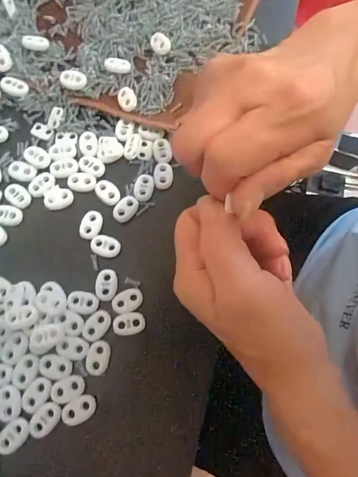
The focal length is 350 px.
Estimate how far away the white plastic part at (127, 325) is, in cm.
24.4
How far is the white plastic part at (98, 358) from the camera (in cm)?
23.7
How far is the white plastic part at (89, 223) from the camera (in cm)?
26.7
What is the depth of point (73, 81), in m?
0.293
